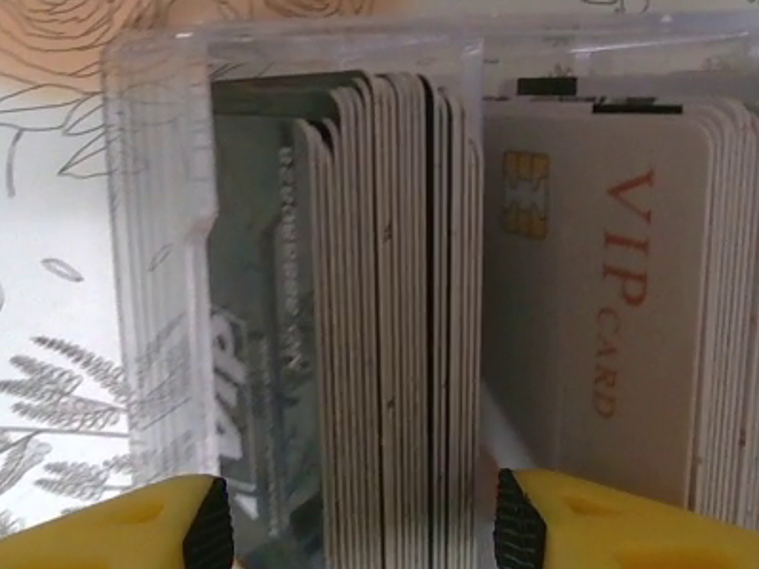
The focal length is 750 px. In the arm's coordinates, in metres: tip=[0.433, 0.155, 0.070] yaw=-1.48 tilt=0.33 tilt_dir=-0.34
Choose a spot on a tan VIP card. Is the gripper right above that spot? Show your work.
Tan VIP card: pixel (598, 301)
Going straight down, the gripper lands at: (365, 507)
Gap right in the image ≈ 0.027 m
Gap up in the image ≈ 0.027 m
Image right, in the arm's axes = (cos(yaw), sin(yaw)) = (cos(-1.48), sin(-1.48)) = (0.091, -0.996)
Image up, in the arm's axes = (-sin(yaw), cos(yaw)) = (0.996, 0.091)
Move = gap right * image right + gap up * image up = 0.027 * (0.091, -0.996) + 0.027 * (0.996, 0.091) = (0.029, -0.024) m
Target = tip + move = (0.433, 0.155) + (0.029, -0.024) = (0.462, 0.131) m
Distance to move = sqrt(0.029^2 + (-0.024)^2) = 0.038 m
Lined up (within 0.02 m)? 0.038 >= 0.02, so no
